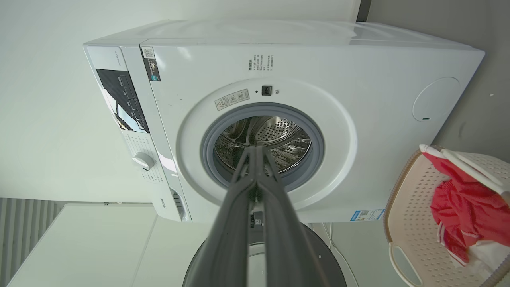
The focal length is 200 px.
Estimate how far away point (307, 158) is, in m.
0.605
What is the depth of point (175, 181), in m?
0.598
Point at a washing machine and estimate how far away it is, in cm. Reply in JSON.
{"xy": [333, 92], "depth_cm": 42.1}
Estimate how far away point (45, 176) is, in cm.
151.5
